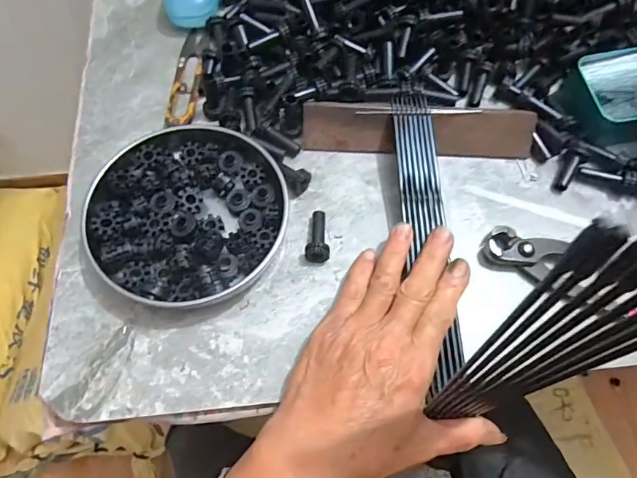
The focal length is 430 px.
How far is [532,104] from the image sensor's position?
13.68 inches

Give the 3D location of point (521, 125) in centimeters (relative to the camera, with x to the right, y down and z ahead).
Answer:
(16.1, -9.0, 34.2)

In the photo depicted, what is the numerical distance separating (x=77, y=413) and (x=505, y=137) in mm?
369

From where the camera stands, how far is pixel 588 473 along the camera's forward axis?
980 mm

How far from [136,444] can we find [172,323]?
2.277 feet

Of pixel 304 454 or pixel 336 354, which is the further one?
pixel 336 354

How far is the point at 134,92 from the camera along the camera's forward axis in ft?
1.232

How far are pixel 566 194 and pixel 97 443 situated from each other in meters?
0.893

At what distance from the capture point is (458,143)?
0.354 m

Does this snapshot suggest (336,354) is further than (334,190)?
No

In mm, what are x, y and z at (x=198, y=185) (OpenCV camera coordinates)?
(-91, -41, 325)

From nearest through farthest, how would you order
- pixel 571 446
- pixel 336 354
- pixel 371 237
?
pixel 336 354 < pixel 371 237 < pixel 571 446

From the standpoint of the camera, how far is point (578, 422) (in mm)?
1007

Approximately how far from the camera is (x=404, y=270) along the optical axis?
0.289 metres

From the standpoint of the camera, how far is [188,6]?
392 mm

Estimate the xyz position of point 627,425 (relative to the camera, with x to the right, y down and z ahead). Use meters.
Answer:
(0.726, 0.439, 1.012)

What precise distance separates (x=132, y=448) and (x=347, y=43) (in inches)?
33.19

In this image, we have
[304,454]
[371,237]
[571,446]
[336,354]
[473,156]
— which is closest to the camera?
[304,454]

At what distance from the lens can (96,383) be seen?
0.928 feet

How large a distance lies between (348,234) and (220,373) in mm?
133

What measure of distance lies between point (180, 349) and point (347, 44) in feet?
0.930

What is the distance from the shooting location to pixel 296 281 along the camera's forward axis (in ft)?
1.015

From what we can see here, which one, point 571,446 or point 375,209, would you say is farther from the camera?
point 571,446
